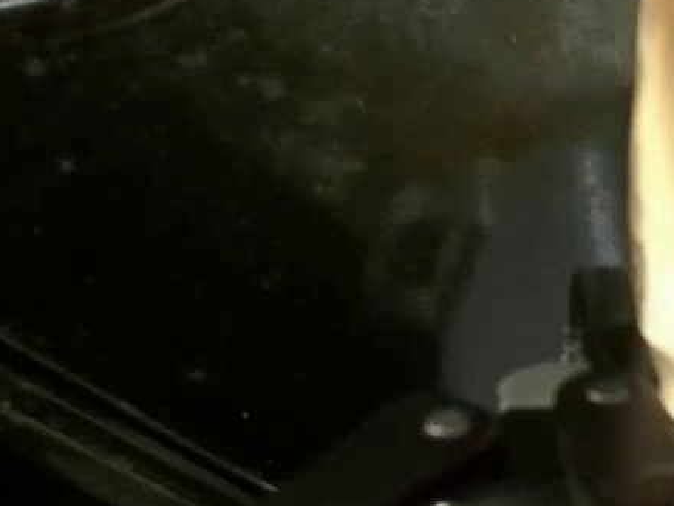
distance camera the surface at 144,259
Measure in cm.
33.9
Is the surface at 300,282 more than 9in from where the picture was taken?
Yes
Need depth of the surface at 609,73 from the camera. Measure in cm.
26.3
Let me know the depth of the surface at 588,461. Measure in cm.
11.0
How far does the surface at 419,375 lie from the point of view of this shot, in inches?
14.7
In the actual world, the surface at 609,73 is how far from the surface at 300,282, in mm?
120
